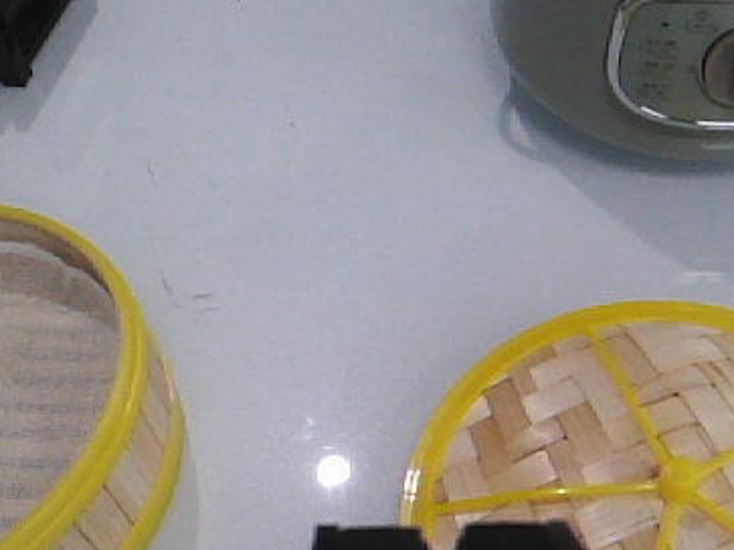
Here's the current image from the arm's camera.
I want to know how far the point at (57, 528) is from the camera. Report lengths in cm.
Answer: Around 37.4 cm.
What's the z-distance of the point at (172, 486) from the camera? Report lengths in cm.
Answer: Around 44.1 cm.
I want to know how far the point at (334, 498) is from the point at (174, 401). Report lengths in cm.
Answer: Around 8.8 cm.
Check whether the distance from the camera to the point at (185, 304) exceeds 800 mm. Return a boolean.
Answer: False
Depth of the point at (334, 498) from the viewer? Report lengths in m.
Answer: Around 0.432 m.
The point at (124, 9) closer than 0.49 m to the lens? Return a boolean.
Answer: False
